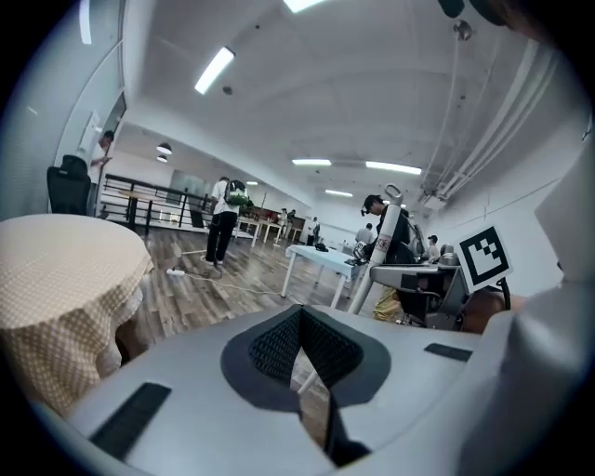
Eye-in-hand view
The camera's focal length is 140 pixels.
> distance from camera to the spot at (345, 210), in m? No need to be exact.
6.21m
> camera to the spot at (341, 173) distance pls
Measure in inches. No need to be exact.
197in
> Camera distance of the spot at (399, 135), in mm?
2317mm
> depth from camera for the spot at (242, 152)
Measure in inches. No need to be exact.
145in
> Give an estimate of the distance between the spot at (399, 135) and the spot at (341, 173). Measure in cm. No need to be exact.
276cm
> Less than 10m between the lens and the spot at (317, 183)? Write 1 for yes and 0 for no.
1
